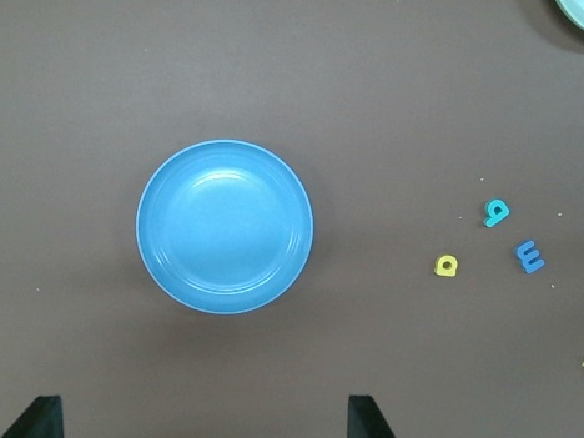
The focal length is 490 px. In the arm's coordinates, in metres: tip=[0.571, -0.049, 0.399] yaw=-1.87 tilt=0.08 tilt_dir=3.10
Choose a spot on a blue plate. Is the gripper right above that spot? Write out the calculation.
Blue plate: at (223, 217)
Spot straight below the gripper: (221, 221)
Offset right in the picture ≈ 0.003 m
Offset up in the picture ≈ 0.004 m
Picture right, in the arm's axes = (cos(yaw), sin(yaw)) = (cos(-1.87), sin(-1.87)) = (-0.295, -0.956)
Picture up, in the arm's axes = (-sin(yaw), cos(yaw)) = (0.956, -0.295)
Move = offset right * picture right + offset up * picture up = 0.003 * (-0.295, -0.956) + 0.004 * (0.956, -0.295) = (0.003, -0.004) m
New position = tip + move = (0.571, -0.049) + (0.003, -0.004) = (0.574, -0.053) m
Length of the move = sqrt(0.003^2 + (-0.004)^2) = 0.005 m
Lined up (within 0.02 m)? 0.005 < 0.02, so yes
